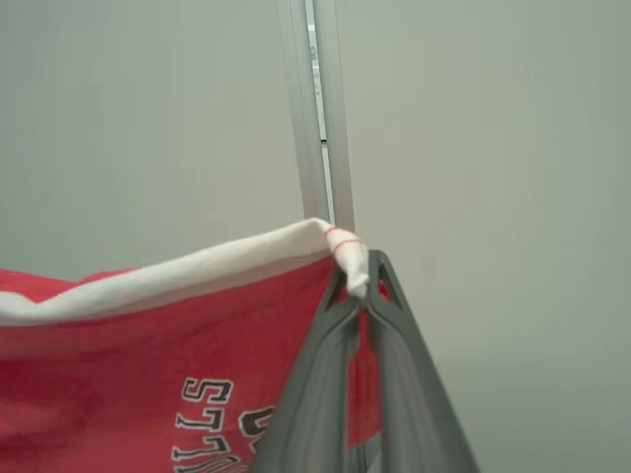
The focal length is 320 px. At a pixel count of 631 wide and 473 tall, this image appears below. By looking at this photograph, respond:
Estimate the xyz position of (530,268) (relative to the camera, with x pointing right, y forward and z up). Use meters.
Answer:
(0.325, 0.455, -0.049)

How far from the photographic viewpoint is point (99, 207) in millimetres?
592

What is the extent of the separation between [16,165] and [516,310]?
0.889 meters

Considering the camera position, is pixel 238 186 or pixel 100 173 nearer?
pixel 238 186

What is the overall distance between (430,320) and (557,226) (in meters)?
0.238

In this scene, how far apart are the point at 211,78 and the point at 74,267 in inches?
16.75

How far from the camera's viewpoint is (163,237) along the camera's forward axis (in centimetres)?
57.6

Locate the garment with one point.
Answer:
(128,341)

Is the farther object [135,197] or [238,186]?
[135,197]

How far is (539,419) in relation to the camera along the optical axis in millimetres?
501

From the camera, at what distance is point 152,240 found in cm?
58.2

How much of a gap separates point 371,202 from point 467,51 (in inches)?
9.81

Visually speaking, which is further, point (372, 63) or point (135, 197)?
point (135, 197)

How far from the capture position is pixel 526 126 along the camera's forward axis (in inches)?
16.57

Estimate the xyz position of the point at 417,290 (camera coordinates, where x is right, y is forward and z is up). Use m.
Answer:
(0.163, 0.505, -0.087)

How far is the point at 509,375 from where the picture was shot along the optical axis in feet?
1.634

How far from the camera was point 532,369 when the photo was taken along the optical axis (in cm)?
48.6

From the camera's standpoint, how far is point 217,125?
520 millimetres
